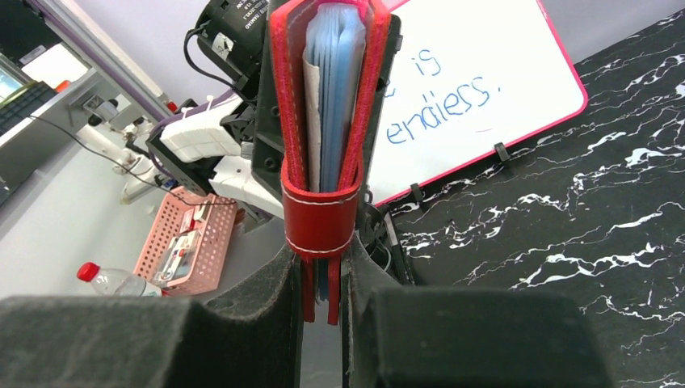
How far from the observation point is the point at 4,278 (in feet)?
5.88

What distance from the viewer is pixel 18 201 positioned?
6.591 ft

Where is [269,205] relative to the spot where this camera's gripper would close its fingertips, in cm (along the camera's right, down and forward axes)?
(-9.8, -0.6, 35.6)

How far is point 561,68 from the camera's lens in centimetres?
53.1

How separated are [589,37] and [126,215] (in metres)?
2.89

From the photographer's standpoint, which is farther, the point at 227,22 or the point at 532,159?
the point at 532,159

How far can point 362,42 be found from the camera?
0.08 meters

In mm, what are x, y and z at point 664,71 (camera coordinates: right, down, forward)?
(503, -197, 543)

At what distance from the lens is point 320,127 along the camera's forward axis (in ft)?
0.28

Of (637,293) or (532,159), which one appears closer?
(637,293)

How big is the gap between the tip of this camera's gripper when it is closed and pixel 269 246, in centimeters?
62.7

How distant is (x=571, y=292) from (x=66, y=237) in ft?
8.66

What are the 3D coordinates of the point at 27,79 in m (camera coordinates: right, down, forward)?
(-2.177, -0.814, 2.392)

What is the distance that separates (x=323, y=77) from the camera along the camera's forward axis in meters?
0.08

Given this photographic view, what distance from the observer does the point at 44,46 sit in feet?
2.24

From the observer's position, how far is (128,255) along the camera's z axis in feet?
8.07

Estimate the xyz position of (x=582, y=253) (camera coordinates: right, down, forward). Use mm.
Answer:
(296, 69, 430)

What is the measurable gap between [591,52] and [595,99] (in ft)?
0.48

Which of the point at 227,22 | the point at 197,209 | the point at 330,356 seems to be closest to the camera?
the point at 227,22

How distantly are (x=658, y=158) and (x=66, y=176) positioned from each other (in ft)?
9.69

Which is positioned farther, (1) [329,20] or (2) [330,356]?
(2) [330,356]

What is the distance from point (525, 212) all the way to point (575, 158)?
0.387 feet

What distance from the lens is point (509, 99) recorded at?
558 mm

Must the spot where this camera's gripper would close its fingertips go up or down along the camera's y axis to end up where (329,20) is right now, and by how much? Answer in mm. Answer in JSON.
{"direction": "up", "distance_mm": 57}

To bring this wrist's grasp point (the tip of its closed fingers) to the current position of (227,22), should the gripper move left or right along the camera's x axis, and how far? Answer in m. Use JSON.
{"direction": "left", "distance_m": 0.074}

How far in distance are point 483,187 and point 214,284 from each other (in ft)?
1.87

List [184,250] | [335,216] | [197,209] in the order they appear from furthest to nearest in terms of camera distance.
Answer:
[197,209] > [184,250] > [335,216]
